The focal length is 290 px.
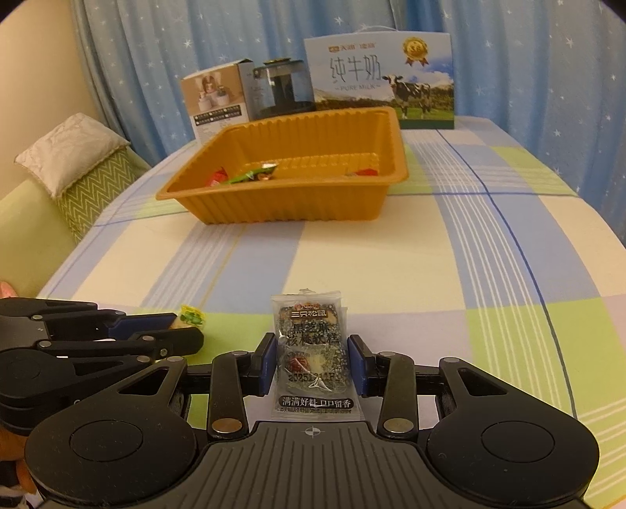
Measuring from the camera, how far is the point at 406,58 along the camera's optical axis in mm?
415

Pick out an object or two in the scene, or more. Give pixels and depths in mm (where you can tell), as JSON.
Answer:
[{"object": "cushion", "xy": [67, 153]}, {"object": "candy", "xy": [190, 316], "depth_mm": 197}]

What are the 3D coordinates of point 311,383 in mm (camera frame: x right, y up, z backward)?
(-1, -50, -125)

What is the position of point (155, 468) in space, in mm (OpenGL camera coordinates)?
(-30, -37, -39)

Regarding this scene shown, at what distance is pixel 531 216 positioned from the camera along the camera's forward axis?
262mm

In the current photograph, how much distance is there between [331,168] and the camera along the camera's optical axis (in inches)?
15.42

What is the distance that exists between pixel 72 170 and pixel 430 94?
1248 mm

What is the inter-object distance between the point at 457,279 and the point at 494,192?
17.0 centimetres

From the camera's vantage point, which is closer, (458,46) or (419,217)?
(419,217)

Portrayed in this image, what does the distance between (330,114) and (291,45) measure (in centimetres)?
52.1

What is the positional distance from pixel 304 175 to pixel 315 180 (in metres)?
0.149

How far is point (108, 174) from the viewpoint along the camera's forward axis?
3.221 feet

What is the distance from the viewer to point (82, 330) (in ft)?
0.485

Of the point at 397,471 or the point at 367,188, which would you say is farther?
the point at 367,188

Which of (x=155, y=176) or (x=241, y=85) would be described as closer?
(x=241, y=85)

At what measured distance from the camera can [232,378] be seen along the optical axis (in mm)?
78

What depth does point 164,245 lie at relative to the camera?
1.100 ft

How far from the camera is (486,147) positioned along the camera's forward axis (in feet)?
1.343
